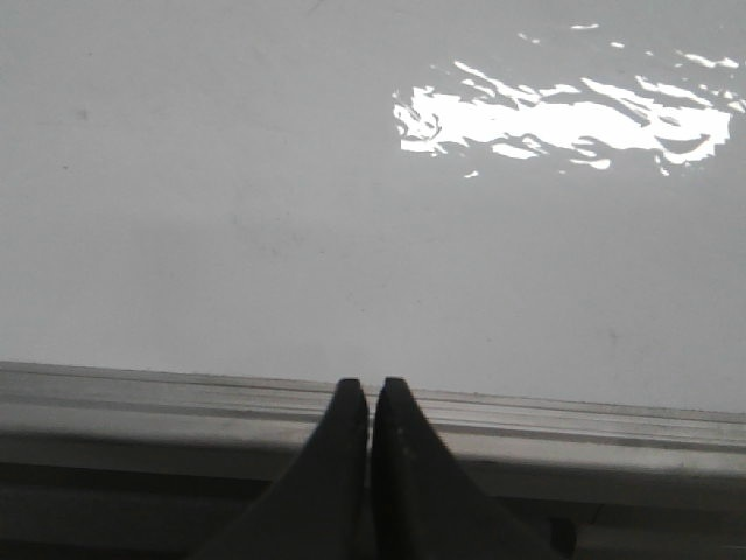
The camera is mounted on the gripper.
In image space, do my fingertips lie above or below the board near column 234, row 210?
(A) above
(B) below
(B)
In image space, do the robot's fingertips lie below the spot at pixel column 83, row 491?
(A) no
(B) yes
(A)
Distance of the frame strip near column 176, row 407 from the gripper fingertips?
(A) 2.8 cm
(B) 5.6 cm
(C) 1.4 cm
(B)
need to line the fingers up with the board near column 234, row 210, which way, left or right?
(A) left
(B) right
(A)
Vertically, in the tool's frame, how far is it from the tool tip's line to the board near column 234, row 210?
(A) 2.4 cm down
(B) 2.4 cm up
(B)
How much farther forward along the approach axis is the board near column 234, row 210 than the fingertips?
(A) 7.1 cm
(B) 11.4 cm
(A)
